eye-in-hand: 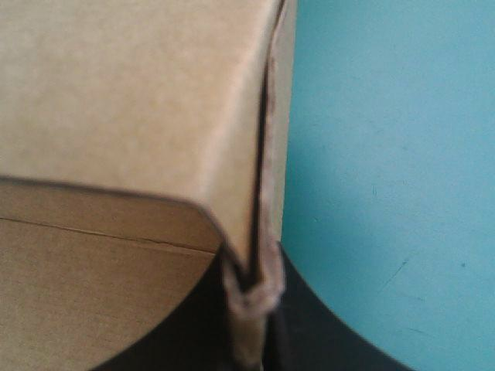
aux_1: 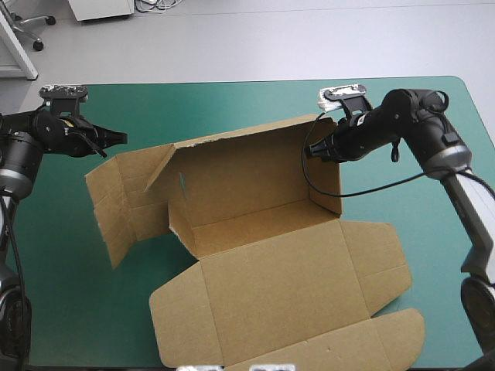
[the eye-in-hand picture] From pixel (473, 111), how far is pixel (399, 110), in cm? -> 4.9 centimeters
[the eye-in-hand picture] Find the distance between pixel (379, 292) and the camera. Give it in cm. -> 27.1 centimeters
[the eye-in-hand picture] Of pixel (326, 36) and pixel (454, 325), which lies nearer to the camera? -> Pixel (454, 325)
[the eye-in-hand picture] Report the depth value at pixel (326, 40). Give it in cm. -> 30.2 centimeters
